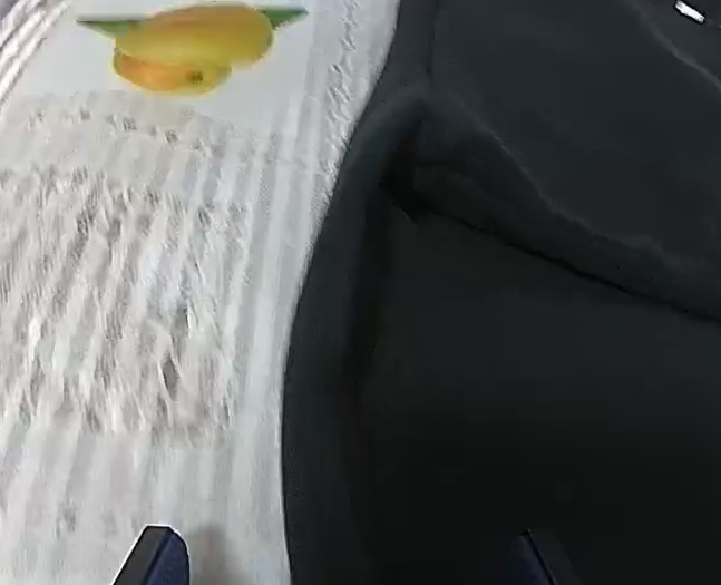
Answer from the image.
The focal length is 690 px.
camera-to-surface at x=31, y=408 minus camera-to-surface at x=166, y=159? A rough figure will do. -2 inches.
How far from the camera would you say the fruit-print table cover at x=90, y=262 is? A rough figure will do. 7 inches.
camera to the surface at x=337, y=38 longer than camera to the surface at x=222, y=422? Yes.
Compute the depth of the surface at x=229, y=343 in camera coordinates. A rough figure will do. 6 inches.
